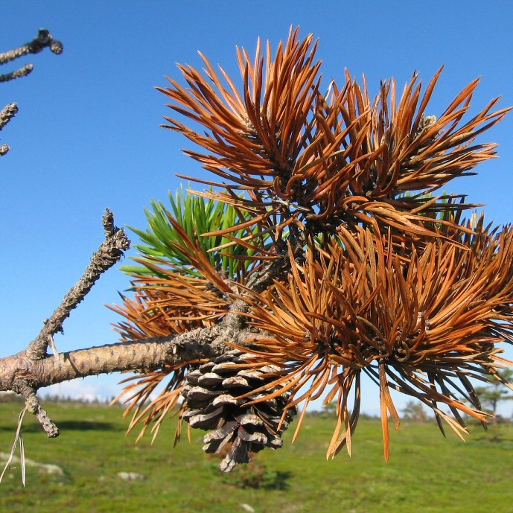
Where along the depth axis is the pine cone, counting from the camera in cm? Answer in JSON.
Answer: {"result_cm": 30.8}
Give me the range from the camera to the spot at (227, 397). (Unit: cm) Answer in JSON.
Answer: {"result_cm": 29.7}
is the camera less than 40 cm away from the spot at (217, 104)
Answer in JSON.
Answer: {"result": true}
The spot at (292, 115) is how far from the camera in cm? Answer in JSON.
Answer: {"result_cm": 29.0}
